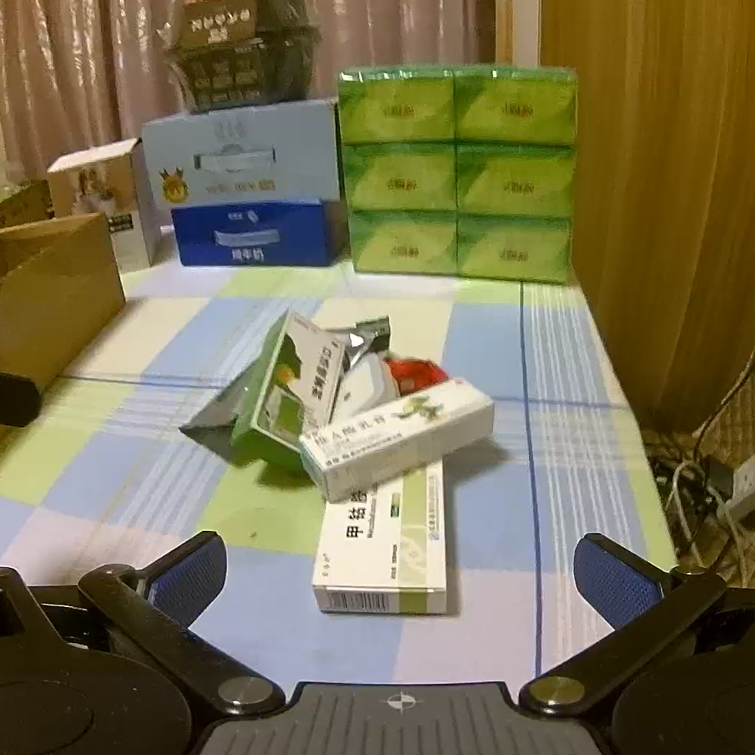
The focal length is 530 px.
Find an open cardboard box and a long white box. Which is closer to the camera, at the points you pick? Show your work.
Open cardboard box: pixel (18, 317), depth: about 41.8 cm
Long white box: pixel (385, 544), depth: about 29.4 cm
Depths: 29.4 < 41.8
Closer to the camera: long white box
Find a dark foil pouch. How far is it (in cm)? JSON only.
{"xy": [214, 423], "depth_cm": 38.2}
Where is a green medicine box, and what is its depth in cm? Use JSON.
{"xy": [289, 402], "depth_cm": 36.3}
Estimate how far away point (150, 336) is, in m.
0.552
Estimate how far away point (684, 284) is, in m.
0.821
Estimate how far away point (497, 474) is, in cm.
37.5
